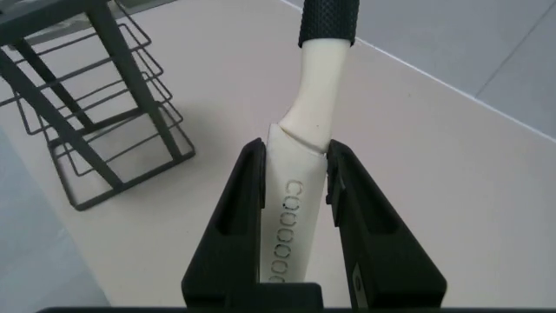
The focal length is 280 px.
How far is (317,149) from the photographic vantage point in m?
0.12

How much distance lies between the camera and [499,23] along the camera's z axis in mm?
450

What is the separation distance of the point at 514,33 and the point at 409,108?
204 mm

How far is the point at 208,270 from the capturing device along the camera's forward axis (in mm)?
67

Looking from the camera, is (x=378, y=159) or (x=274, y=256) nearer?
(x=274, y=256)

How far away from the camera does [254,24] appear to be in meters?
0.56

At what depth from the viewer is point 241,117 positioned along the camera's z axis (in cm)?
41.2

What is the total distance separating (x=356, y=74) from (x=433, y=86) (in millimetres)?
131

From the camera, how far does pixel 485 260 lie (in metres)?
0.31

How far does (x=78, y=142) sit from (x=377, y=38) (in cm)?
55.1

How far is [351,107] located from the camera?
0.44 m

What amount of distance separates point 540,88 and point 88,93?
70.9cm

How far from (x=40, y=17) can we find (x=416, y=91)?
0.48 m

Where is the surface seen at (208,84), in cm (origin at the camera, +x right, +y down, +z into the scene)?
(-10.8, -11.4, 44.8)

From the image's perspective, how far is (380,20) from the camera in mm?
591

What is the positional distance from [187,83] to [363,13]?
40.6cm

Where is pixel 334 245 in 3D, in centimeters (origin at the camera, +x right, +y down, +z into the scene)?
(6.3, 9.6, 30.9)

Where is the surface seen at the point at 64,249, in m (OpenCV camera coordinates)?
(-0.223, 0.098, 0.297)

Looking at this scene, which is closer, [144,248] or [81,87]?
[144,248]

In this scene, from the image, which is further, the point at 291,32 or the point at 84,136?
the point at 291,32

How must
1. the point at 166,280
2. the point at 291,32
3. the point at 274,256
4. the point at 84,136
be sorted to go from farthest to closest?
the point at 291,32 → the point at 84,136 → the point at 166,280 → the point at 274,256

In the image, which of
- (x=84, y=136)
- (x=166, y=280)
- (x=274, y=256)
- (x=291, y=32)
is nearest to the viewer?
(x=274, y=256)

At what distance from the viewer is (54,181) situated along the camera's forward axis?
1.115 ft
